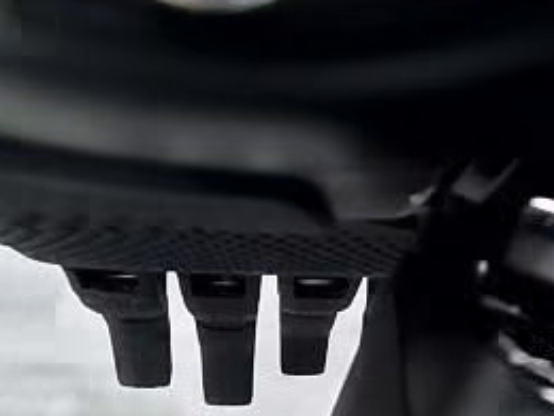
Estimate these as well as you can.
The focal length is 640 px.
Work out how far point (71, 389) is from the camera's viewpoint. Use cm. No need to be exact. About 61 cm.
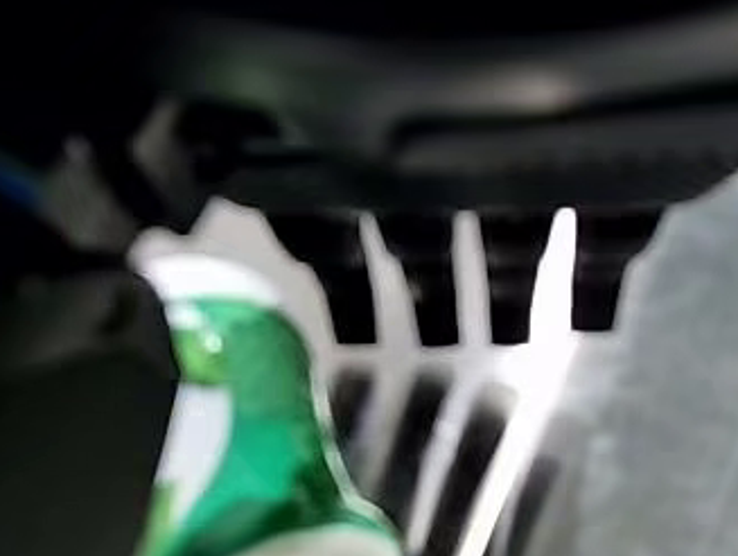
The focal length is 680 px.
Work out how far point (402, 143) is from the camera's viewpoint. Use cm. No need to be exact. About 7 cm.
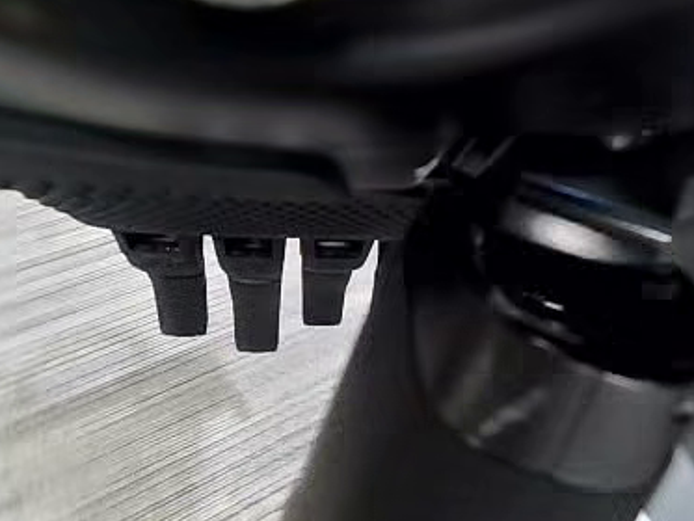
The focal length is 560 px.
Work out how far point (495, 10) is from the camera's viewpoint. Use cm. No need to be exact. About 5 cm.
